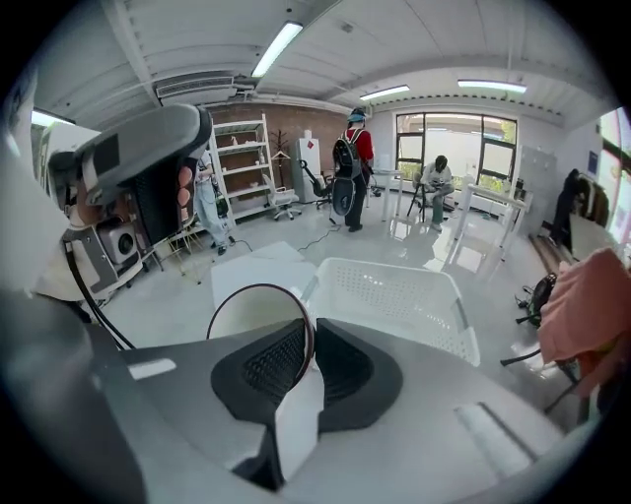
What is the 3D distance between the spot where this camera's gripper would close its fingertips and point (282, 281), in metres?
0.603

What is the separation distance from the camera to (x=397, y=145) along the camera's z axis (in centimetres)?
398.1

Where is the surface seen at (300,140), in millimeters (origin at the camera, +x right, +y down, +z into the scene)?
(-286, -2342, 2834)

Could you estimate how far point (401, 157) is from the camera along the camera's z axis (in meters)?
4.098

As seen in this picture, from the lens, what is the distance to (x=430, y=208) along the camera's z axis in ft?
9.511

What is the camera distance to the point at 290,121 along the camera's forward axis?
3.024 meters

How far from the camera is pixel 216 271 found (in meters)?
0.772

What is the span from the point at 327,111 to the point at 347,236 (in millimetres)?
4009

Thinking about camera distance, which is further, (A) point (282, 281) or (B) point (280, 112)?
(B) point (280, 112)

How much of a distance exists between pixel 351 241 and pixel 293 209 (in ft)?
5.411

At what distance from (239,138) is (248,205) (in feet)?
4.988

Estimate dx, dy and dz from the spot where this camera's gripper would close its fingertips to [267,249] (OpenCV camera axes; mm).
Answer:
(-291, -39, 841)

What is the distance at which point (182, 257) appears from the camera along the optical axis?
1.831 metres

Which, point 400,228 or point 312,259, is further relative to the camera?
point 400,228

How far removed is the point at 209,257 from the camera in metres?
1.791

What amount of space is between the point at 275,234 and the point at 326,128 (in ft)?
12.018

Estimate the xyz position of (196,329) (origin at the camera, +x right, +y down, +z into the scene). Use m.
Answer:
(-0.921, 0.649, 0.911)

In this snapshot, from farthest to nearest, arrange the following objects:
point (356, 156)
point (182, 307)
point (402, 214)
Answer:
1. point (402, 214)
2. point (356, 156)
3. point (182, 307)

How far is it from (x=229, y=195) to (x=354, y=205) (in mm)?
2284

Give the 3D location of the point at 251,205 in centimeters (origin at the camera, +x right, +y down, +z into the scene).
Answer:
(-142.0, -97.8, 323.7)

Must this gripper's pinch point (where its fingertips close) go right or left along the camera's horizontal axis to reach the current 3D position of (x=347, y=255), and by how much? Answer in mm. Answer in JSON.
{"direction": "right", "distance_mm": 387}

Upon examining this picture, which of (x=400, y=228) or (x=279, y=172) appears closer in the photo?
(x=400, y=228)

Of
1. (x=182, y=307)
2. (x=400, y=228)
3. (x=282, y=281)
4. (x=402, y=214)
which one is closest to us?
(x=282, y=281)

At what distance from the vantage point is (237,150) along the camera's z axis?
2462 mm

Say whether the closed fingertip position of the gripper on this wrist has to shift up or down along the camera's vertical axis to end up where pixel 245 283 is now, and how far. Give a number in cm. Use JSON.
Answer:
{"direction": "down", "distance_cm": 12.7}

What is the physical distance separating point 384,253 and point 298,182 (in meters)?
2.806

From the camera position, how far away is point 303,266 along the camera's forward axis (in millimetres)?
765
